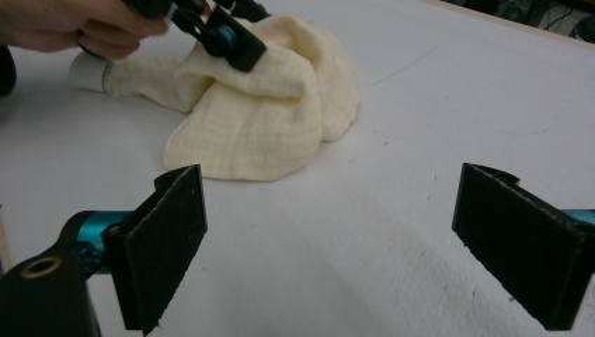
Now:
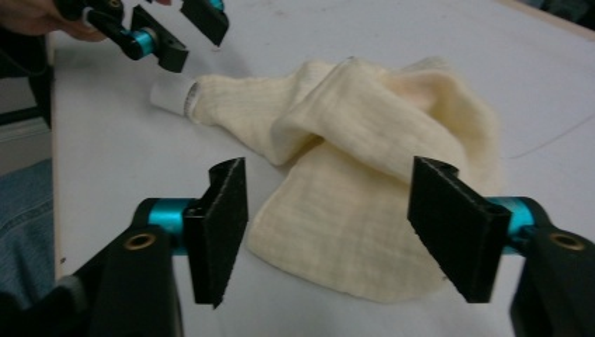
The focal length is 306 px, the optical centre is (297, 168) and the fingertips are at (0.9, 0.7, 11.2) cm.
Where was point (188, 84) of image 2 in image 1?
[102, 64]
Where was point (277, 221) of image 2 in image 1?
[184, 140]
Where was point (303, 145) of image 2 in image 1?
[202, 90]
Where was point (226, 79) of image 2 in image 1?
[138, 59]
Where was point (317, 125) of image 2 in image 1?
[207, 68]
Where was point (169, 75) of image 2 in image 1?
[84, 60]
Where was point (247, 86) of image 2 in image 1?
[159, 64]
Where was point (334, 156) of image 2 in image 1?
[224, 89]
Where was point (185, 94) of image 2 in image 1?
[101, 72]
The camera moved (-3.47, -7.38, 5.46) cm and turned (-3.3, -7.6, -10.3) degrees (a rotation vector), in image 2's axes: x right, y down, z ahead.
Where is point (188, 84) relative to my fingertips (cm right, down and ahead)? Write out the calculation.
In image 1: (102, 64)
Lens distortion: small
Corrected for the turn = (102, 64) rotated by (3.3, 7.6, 10.3) degrees = (173, 23)
Disparity in y = 23 - 84 = -61 px
Pixels from centre = 23 - 168 = -145 px
Depth = (focal length · move down - pixels from centre · move ahead) / disparity = (306 · (-7.38) - (-145) · 5.46) / (-61) = (-2258.28 - (-791.7)) / (-61) = -1466.58 / (-61) = 24.0 cm
Right of the camera = (x - centre x) · depth / focal length = (188 - 297) · 24.0 / 306 = -8.5 cm
Down from the camera = (y - centre y) · depth / focal length = (84 - 168) · 24.0 / 306 = -6.6 cm
Offset = (right, down, depth) - fingertips = (-8.5, -6.6, 24.0) - (0.9, 0.7, 11.2) = (-9.4, -7.3, 12.8) cm
Between the fingers? no
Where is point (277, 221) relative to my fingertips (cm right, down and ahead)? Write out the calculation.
In image 1: (184, 140)
Lens distortion: small
Corrected for the turn = (184, 140) rotated by (3.3, 7.6, 10.3) degrees = (235, 108)
Disparity in y = 108 - 221 = -113 px
Pixels from centre = 108 - 168 = -60 px
Depth = (focal length · move down - pixels from centre · move ahead) / disparity = (306 · (-7.38) - (-60) · 5.46) / (-113) = (-2258.28 - (-327.6)) / (-113) = -1930.68 / (-113) = 17.1 cm
Right of the camera = (x - centre x) · depth / focal length = (277 - 297) · 17.1 / 306 = -1.1 cm
Down from the camera = (y - centre y) · depth / focal length = (221 - 168) · 17.1 / 306 = 3.0 cm
Offset = (right, down, depth) - fingertips = (-1.1, 3.0, 17.1) - (0.9, 0.7, 11.2) = (-2.0, 2.3, 5.9) cm
Between the fingers? no
